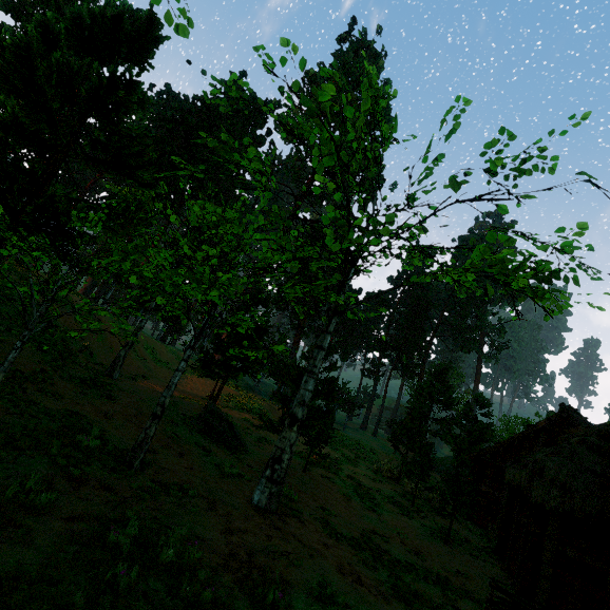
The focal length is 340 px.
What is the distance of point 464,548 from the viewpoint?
14916mm

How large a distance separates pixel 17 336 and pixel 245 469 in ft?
36.5

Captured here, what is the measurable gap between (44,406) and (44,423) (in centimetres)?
153

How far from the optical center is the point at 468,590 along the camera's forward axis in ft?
35.8

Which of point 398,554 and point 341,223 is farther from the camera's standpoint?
point 398,554

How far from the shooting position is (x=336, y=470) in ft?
66.9

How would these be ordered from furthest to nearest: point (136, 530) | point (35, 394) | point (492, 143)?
point (35, 394), point (492, 143), point (136, 530)

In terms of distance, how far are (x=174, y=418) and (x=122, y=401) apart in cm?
229

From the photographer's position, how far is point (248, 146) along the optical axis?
45269mm

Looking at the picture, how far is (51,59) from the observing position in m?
10.5

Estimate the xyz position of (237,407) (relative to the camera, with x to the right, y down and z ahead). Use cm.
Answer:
(-578, 876, 2911)

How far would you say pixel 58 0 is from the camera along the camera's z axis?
26.5 meters

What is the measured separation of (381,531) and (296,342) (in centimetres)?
3106

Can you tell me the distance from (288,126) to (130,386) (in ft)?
53.9

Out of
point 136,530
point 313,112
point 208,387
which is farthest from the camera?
point 208,387

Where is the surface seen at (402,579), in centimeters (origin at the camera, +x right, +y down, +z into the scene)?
(259, 728, 908)

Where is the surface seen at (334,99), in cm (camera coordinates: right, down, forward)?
(395, -2832, 4599)

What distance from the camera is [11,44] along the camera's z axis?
9.40 meters

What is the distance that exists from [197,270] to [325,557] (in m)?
7.17

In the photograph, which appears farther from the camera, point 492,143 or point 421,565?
point 421,565

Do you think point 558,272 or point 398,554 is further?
point 398,554

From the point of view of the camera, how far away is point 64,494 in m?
6.28

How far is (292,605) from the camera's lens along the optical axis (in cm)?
563
